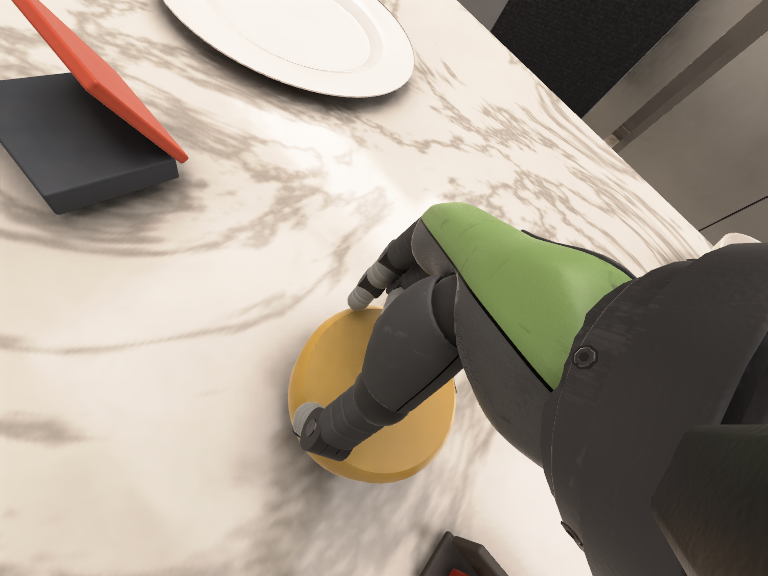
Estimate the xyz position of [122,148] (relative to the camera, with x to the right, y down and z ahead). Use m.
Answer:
(-0.184, -0.098, 0.228)

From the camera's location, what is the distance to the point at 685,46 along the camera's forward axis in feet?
4.208

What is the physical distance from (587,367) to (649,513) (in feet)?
0.061

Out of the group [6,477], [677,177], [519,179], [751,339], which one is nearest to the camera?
[751,339]

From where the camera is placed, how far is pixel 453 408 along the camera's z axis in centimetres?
20.5

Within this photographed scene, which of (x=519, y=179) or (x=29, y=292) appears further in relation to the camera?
(x=519, y=179)

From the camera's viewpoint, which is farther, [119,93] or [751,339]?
[119,93]

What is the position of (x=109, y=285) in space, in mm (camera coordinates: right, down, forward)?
(-182, -2, 215)

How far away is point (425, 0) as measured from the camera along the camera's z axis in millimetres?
619

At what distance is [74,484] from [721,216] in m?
2.155

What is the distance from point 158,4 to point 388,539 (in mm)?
545

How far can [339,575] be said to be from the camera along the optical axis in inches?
7.58

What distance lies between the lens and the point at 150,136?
0.213 meters

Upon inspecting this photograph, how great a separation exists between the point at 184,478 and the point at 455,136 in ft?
1.523

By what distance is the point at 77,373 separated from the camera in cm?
18.9

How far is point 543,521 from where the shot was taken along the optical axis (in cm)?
25.3

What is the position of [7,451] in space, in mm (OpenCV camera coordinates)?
(-192, 83, 165)

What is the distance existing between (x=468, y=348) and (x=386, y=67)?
0.470 meters

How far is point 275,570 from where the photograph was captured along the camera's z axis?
0.183 meters

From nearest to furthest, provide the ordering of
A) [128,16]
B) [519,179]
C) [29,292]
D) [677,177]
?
[29,292] → [128,16] → [519,179] → [677,177]

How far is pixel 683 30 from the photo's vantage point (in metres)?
1.266

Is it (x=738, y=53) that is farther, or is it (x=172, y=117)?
(x=738, y=53)

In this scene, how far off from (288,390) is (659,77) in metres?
1.942
